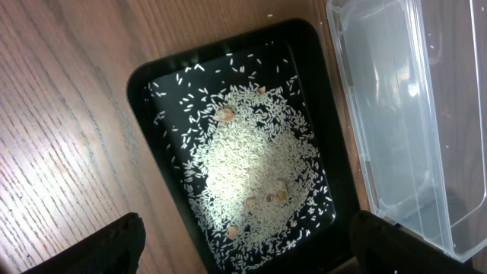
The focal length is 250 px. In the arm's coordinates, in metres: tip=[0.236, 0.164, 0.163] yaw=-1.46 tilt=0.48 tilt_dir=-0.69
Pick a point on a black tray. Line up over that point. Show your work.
Black tray: at (322, 251)
Spot straight below the gripper: (186, 148)
Offset right in the picture ≈ 0.169 m
Offset up in the picture ≈ -0.144 m
Picture right, in the arm's axes = (cos(yaw), sin(yaw)) = (cos(-1.46), sin(-1.46)) = (0.111, -0.994)
Picture up, in the arm's axes = (-sin(yaw), cos(yaw)) = (0.994, 0.111)
Move = offset right × picture right + offset up × picture up = 0.169 × (0.111, -0.994) + (-0.144) × (0.994, 0.111) = (-0.124, -0.184) m
New position = tip + move = (0.236, 0.164) + (-0.124, -0.184) = (0.112, -0.020) m
Distance to move = √((-0.124)² + (-0.184)²) = 0.222 m
Already lined up (within 0.02 m)? 0.222 ≥ 0.02, so no
